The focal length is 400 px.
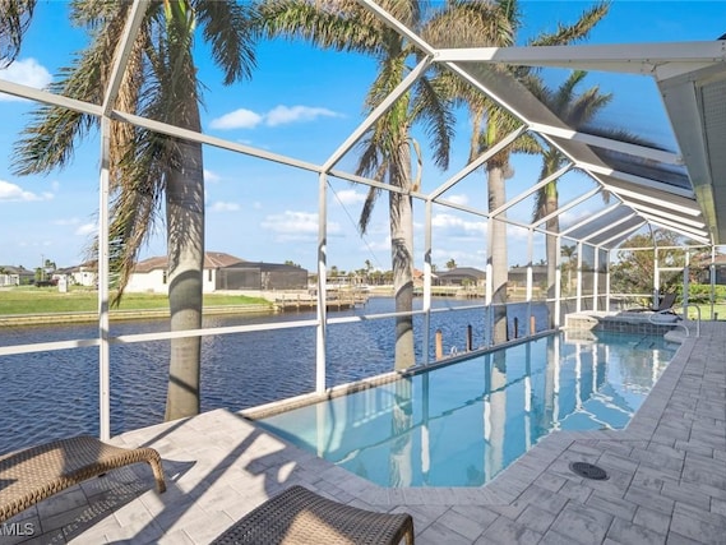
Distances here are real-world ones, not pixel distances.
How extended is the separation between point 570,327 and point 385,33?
1130 cm

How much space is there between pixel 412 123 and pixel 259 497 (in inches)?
307

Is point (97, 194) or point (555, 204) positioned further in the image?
point (555, 204)

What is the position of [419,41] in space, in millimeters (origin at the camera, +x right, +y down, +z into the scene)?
(581, -2412, 4228)

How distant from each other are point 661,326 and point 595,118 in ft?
37.9

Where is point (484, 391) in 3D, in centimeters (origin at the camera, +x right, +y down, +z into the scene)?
(202, 198, 679)

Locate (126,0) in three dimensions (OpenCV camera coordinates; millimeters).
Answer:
(-2431, -2796, 4100)

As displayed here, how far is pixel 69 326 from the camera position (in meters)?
11.7

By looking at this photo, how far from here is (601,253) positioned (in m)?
16.0

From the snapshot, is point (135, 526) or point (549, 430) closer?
point (135, 526)

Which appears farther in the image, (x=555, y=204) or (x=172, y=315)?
(x=555, y=204)

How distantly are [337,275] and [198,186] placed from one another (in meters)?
36.8

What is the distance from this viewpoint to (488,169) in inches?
474

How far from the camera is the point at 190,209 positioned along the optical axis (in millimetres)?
5098

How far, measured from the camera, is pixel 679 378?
645 centimetres

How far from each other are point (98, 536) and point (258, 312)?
63.6ft

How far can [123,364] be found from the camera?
1040 centimetres

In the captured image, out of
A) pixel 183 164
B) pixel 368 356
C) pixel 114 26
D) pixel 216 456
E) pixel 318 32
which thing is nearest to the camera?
pixel 216 456

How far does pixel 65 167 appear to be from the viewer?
173 inches

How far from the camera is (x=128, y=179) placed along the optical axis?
4.36 meters

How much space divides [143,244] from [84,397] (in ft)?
16.4

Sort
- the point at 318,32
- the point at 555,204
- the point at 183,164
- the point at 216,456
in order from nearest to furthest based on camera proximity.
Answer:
the point at 216,456 → the point at 183,164 → the point at 318,32 → the point at 555,204

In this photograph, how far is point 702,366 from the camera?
7300 mm
